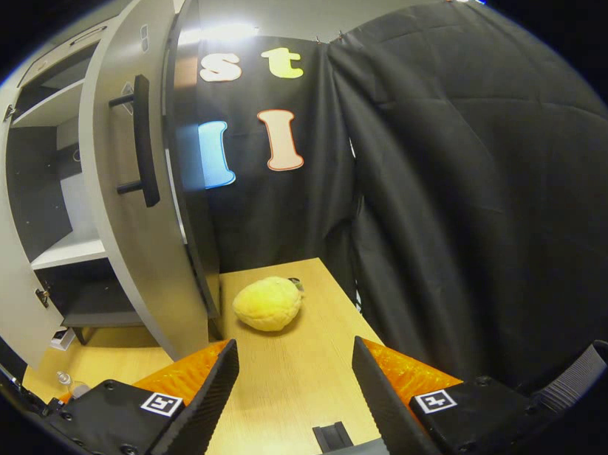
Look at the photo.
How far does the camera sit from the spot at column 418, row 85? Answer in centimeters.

59 centimeters.

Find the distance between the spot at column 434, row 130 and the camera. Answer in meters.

0.60 meters.

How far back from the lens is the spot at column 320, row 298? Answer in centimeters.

71 centimeters.

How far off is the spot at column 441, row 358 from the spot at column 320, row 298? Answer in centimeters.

50 centimeters.

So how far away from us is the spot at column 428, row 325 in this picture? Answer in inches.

25 inches.

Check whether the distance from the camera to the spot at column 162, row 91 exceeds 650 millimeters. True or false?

False.

